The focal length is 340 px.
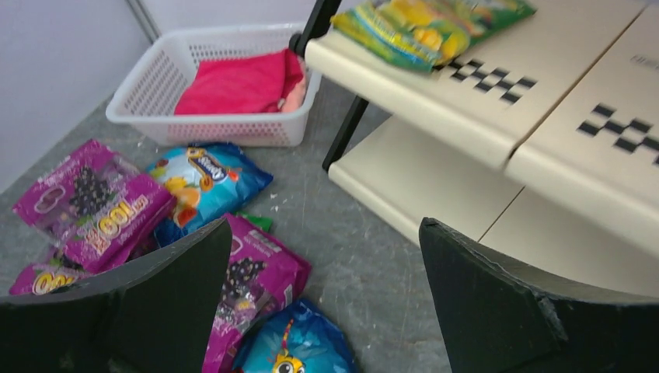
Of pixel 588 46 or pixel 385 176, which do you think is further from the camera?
pixel 385 176

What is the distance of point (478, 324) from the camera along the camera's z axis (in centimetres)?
9.3

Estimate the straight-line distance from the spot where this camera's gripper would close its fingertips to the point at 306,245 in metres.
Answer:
0.330

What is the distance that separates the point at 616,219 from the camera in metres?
0.212

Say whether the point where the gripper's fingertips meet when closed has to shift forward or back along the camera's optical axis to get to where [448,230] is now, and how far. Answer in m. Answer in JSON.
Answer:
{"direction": "back", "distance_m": 0.027}

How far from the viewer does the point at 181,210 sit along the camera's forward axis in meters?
0.473

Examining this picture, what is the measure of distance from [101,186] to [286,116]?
0.841ft

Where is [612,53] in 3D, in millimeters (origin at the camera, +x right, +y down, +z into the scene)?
(247, -117, 289)

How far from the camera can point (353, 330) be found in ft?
1.307

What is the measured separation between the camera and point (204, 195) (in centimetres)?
48.1

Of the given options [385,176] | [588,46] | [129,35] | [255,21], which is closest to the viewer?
[588,46]

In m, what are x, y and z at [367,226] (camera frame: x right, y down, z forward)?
(0.056, 0.055, 0.479)

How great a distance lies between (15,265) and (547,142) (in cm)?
71.1

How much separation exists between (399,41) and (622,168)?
197 millimetres

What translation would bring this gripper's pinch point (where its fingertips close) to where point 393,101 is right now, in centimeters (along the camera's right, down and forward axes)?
(6.0, -9.4, 15.1)

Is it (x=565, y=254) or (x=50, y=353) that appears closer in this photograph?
(x=50, y=353)

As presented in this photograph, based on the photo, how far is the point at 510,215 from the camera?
1.424 feet

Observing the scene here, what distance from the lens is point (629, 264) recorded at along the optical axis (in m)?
0.379

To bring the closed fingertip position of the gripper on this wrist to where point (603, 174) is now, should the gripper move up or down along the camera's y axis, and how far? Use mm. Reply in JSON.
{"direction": "up", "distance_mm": 26}

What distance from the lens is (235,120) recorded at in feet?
1.603

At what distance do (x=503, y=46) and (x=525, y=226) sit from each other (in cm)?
22.9

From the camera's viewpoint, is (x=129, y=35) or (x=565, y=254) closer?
(x=565, y=254)

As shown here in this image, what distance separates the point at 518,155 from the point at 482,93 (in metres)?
0.069

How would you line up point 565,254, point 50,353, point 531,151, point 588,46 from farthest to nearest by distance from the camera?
point 565,254 → point 588,46 → point 531,151 → point 50,353

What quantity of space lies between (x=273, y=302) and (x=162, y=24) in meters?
0.845

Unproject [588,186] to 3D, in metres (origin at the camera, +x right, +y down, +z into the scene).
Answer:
(0.171, -0.001, 0.218)

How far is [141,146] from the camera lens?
0.638 m
